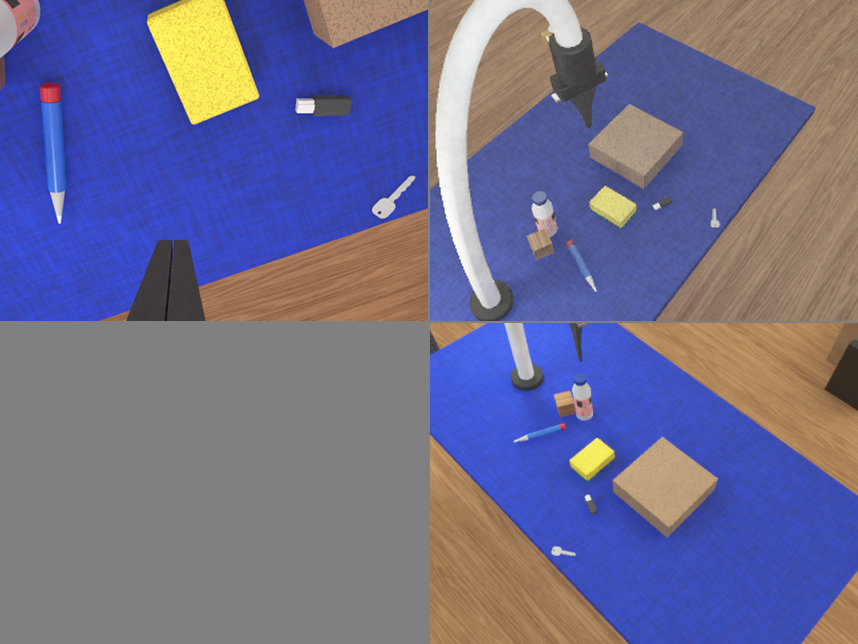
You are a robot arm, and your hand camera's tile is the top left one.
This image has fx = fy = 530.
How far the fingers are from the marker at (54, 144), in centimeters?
It measures 32.7 centimeters.

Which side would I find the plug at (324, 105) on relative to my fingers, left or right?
Right, I think.

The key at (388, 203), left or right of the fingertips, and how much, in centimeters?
Around 20.0 centimeters to the right.

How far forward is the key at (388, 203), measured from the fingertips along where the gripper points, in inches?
Around 13.0 inches to go.

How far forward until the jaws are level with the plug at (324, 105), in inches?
About 12.3 inches, forward only.

